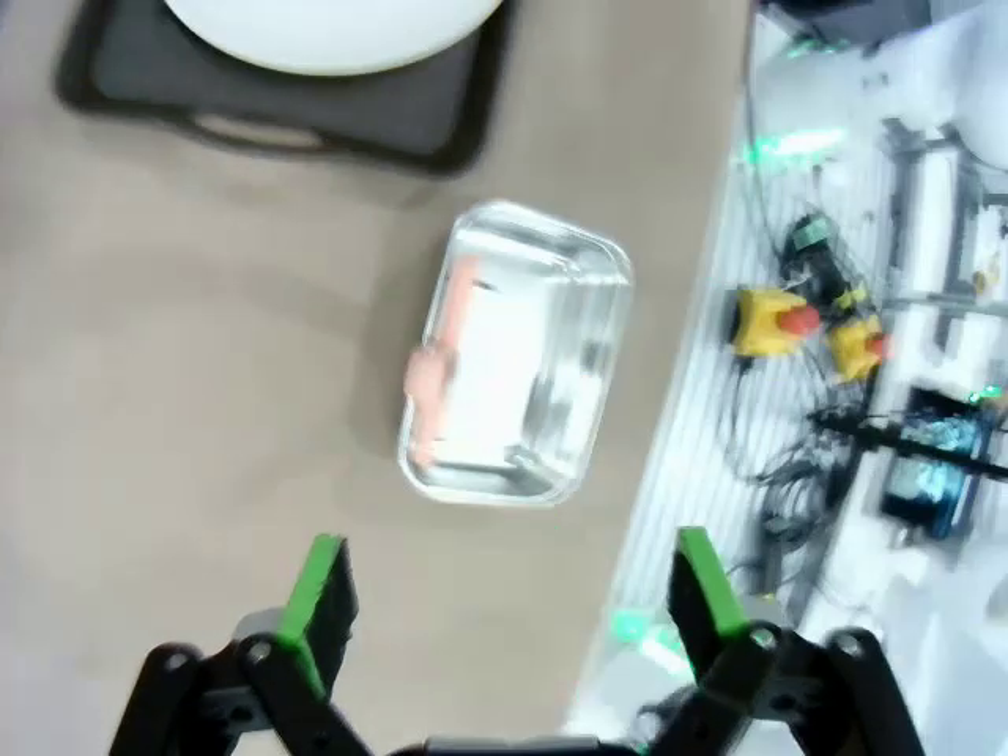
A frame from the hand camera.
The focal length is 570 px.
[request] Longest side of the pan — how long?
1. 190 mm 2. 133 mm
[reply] 1
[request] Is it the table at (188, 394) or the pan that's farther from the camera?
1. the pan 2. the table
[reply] 1
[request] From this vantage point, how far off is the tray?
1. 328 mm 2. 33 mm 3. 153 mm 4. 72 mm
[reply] 1
